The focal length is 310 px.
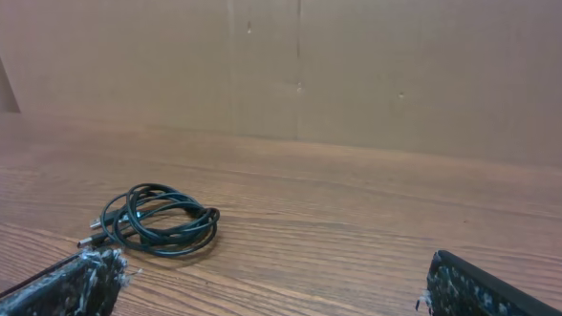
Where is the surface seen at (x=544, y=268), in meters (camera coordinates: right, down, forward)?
(0.278, 0.117, 0.329)

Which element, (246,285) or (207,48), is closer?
(246,285)

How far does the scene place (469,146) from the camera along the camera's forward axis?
560 millimetres

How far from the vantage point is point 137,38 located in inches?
26.22

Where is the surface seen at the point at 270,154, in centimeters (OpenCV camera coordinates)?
(-2.1, -0.8, 59.9)

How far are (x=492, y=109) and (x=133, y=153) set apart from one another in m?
0.666

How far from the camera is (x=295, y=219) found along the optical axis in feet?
1.357

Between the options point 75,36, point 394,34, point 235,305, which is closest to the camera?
point 235,305

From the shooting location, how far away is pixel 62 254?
1.191 ft

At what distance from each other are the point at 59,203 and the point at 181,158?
0.668 feet

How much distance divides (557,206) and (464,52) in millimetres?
265

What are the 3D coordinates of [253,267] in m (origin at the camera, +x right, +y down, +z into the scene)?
(-0.030, 0.119, 0.339)

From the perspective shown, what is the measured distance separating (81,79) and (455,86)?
0.828 metres

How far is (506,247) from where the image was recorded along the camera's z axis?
1.174 feet

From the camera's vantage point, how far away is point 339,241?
373 millimetres

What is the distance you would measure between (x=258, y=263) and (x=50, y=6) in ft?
2.542

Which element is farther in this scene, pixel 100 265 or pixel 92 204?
pixel 92 204

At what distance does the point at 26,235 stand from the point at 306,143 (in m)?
0.469

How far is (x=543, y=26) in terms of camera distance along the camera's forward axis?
46.1 cm

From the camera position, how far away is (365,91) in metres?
0.573

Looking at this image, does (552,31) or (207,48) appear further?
(207,48)

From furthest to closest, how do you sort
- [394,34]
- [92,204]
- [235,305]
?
[394,34] > [92,204] > [235,305]

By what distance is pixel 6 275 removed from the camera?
0.336 metres
